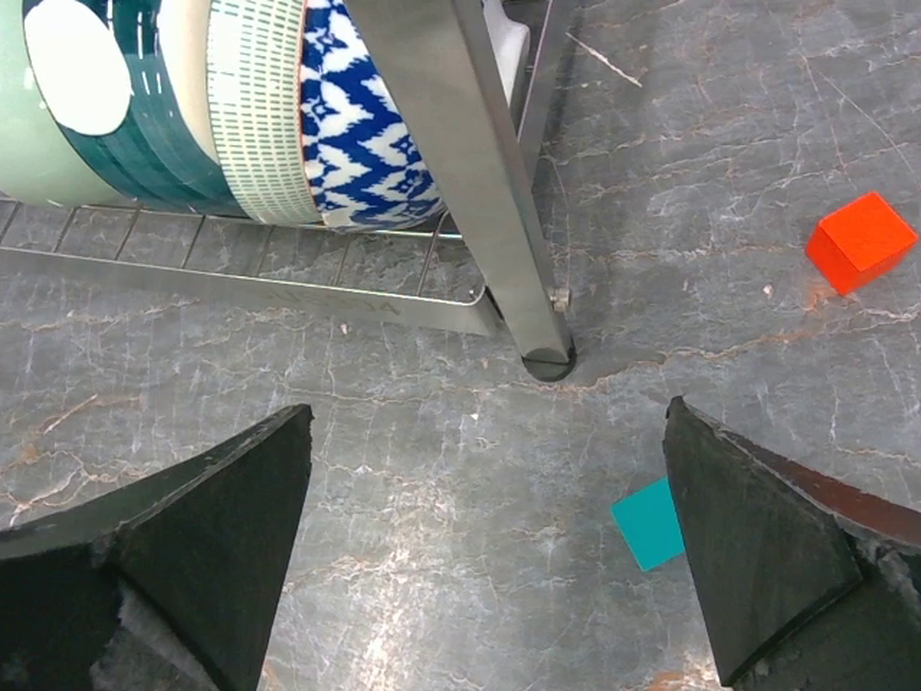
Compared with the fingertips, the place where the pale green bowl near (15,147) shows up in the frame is higher.
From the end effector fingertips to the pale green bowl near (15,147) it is 8.1 in.
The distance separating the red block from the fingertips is 6.7 in.
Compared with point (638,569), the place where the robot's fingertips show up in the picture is higher.
